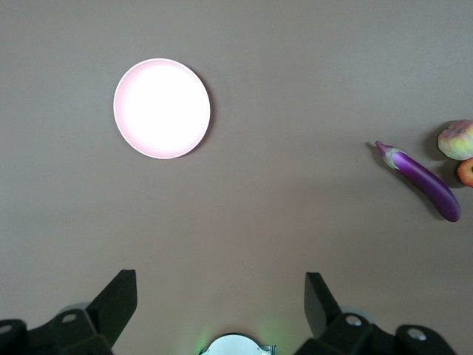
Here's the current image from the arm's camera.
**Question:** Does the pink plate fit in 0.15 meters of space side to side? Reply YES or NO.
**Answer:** NO.

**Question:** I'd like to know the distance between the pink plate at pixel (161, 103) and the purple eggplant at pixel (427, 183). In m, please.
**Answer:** Roughly 0.574 meters.

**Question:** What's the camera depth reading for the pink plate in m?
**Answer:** Somewhere near 0.593 meters.

